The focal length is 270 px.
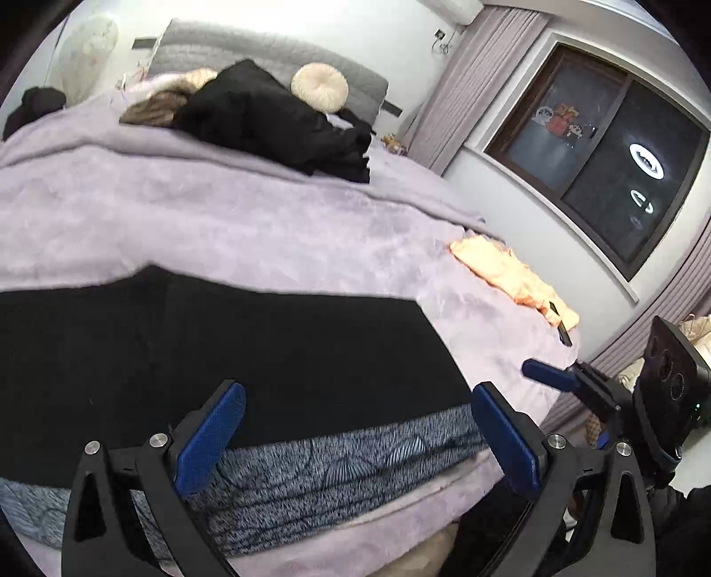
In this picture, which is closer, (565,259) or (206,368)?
(206,368)

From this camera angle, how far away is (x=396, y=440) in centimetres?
18.4

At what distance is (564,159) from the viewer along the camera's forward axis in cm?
122.5

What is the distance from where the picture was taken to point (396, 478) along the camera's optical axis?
0.536 feet

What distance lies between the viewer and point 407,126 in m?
2.12

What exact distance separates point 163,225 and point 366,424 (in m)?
0.28

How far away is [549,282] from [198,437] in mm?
1726

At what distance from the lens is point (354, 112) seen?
1613 mm

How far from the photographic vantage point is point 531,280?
727mm

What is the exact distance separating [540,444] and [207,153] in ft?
1.80

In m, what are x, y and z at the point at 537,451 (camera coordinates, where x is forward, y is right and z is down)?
(0.060, 0.054, 0.044)

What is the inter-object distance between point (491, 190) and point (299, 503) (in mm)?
1973

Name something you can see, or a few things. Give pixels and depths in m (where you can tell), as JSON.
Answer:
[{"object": "blue-grey patterned pants", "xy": [338, 471], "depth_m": 0.149}, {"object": "window", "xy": [613, 147]}, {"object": "flat black cloth", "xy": [249, 355], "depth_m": 0.184}]

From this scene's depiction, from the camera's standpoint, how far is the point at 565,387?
0.18 m

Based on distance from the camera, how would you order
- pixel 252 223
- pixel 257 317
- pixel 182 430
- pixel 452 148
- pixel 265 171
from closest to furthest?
1. pixel 182 430
2. pixel 257 317
3. pixel 252 223
4. pixel 265 171
5. pixel 452 148

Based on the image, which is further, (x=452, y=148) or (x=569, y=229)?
(x=452, y=148)

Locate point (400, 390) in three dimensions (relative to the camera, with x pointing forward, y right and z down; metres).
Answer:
(0.229, 0.039, 0.076)

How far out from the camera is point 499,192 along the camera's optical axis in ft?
5.10
